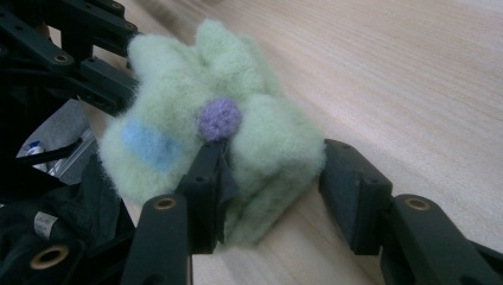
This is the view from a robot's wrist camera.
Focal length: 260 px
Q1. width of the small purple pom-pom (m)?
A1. Roughly 0.015 meters.

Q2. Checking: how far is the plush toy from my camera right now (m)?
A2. Roughly 0.092 meters.

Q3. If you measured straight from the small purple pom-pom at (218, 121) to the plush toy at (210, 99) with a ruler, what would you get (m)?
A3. Roughly 0.010 meters.

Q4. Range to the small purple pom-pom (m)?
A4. Roughly 0.088 meters.

